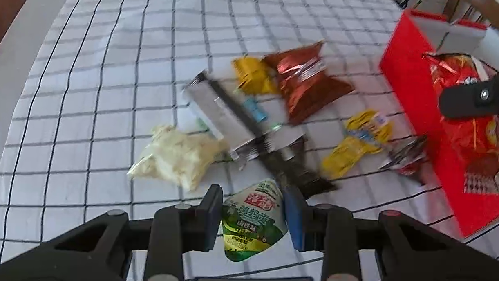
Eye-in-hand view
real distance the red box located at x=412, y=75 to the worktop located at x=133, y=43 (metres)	0.378
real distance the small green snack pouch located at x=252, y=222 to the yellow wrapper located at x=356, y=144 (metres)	0.226
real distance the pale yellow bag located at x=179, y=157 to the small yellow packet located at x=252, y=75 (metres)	0.149
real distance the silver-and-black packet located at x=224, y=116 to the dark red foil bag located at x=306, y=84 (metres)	0.098
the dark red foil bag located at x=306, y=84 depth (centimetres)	33.5
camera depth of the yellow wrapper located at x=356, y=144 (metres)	0.323
